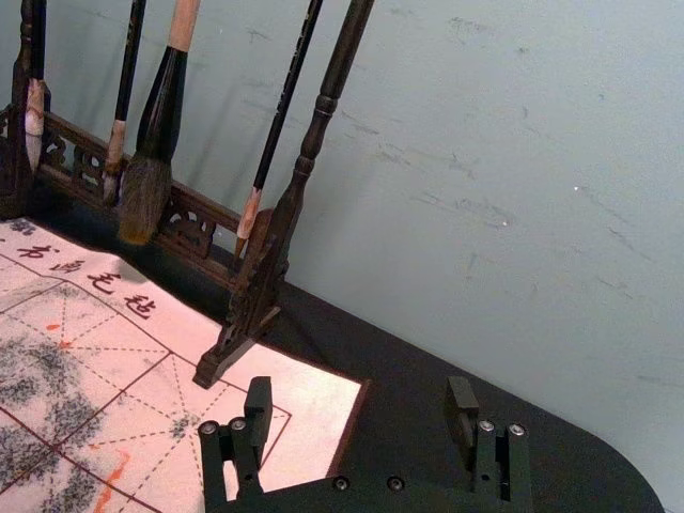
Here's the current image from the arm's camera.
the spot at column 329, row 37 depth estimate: 0.372 m
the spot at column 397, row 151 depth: 0.384 m
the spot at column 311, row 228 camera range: 0.429 m
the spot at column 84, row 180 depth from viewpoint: 0.352 m
